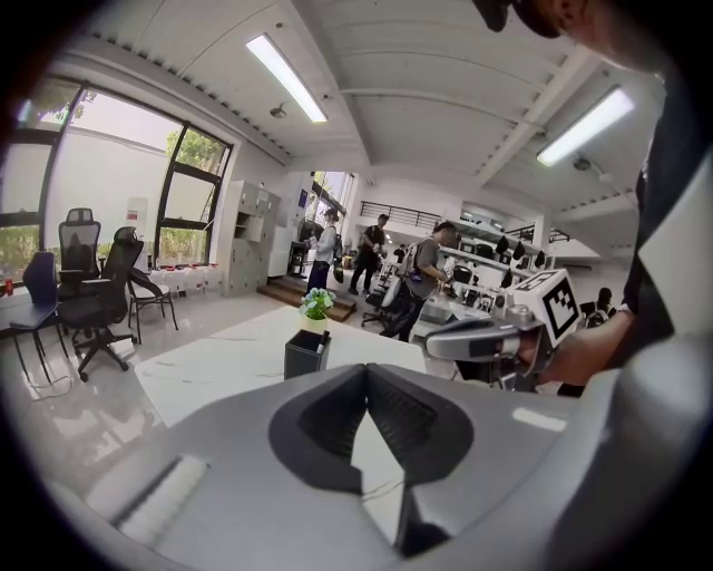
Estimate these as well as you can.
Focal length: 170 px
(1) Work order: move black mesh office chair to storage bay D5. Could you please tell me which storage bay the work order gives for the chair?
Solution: The work order gives storage bay D5.
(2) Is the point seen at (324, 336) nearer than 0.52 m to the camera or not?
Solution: Yes.
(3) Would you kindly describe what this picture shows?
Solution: A fisheye view over a gripper shows a white table with a small potted plant and a black container, in a bright workshop-like room with several people, office chairs and large windows.
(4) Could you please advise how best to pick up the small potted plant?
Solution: Gently, by its pot
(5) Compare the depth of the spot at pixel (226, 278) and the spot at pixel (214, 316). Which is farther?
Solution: spot at pixel (226, 278)
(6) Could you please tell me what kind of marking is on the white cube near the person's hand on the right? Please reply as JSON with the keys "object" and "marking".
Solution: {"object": "white cube", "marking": "black and white square fiducial-style pattern"}
